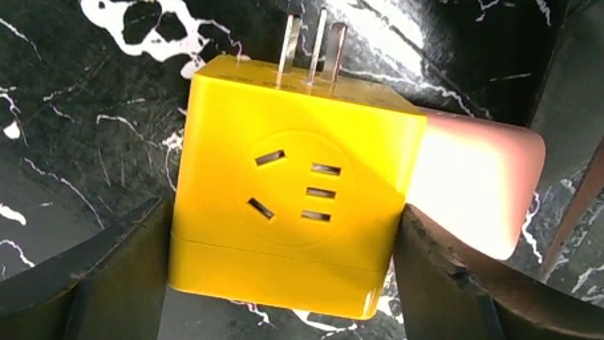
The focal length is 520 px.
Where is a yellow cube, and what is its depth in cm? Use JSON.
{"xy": [296, 170], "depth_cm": 13.0}
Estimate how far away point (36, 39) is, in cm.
17.7
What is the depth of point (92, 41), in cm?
17.7
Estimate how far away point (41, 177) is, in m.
0.191
